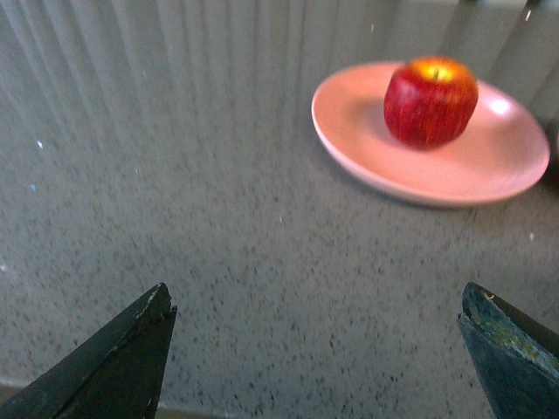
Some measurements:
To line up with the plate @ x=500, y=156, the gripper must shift right.
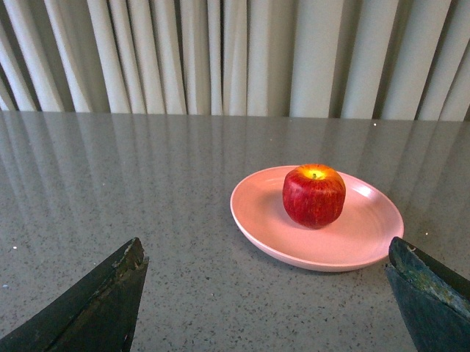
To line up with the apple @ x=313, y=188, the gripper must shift right.
